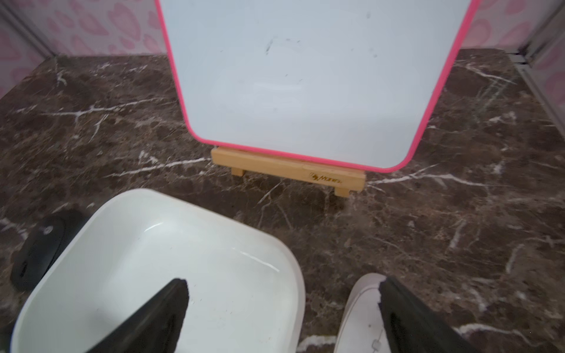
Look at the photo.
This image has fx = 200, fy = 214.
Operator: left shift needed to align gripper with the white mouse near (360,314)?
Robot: no
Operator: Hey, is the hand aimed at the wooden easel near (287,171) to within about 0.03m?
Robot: yes
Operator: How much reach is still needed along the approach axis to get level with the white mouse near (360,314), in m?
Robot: 0.051m
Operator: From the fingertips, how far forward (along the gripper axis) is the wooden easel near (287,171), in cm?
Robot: 15.5cm
